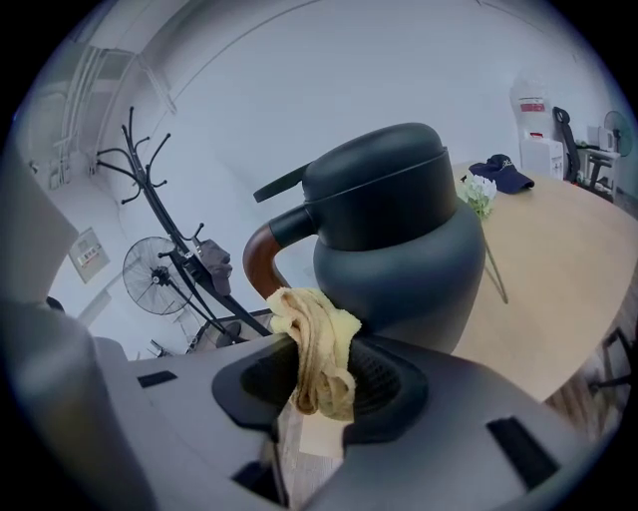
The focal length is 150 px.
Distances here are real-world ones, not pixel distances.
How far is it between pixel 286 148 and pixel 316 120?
0.809 feet

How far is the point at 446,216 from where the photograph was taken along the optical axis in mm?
60

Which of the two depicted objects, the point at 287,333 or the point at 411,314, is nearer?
the point at 411,314

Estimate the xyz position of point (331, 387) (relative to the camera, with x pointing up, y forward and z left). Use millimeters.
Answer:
(-90, 86, -6)

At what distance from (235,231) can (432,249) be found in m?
1.337

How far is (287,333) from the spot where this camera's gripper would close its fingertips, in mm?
20

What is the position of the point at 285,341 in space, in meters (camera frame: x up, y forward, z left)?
(-0.054, 0.088, 0.023)

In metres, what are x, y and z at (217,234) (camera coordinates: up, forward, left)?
(0.201, 1.166, 0.911)

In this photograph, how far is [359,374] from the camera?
8.5cm

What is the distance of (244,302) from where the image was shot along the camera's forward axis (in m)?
1.663

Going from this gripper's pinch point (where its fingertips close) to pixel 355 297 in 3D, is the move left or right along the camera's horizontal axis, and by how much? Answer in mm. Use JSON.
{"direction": "right", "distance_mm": 26}

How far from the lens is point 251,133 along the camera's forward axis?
753 millimetres

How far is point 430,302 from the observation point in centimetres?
6.3

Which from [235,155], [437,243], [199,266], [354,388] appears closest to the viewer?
[437,243]

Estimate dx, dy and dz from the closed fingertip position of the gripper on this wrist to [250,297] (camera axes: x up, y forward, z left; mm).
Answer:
(-411, 1492, 804)

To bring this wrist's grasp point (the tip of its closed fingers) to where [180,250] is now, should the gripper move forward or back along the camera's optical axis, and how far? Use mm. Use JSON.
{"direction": "forward", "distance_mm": 434}

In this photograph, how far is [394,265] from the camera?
6.6 centimetres

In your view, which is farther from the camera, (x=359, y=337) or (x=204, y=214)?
(x=204, y=214)

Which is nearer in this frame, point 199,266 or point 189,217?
point 199,266

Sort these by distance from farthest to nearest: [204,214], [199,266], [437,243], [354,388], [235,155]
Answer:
[204,214] → [235,155] → [199,266] → [354,388] → [437,243]

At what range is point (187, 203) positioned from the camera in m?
1.016

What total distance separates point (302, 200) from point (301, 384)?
40.22 inches

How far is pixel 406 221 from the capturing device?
2.37 inches

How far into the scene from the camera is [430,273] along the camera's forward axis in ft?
0.198

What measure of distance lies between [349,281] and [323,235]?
31 mm

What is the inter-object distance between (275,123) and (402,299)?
110.7cm
